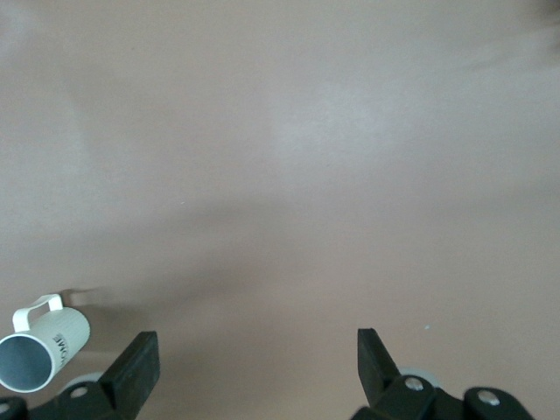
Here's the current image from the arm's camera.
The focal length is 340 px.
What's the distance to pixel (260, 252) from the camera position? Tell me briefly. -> The depth of pixel (260, 252) is 53 cm.
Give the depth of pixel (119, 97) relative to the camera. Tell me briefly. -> Pixel (119, 97) lies at roughly 49 cm from the camera.
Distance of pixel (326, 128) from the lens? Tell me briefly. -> Seen from the camera, pixel (326, 128) lies at a depth of 50 cm.
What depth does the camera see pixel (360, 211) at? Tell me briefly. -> The distance from the camera to pixel (360, 211) is 52 cm.
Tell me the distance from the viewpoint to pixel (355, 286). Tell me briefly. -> In camera coordinates, pixel (355, 286) has a depth of 54 cm.
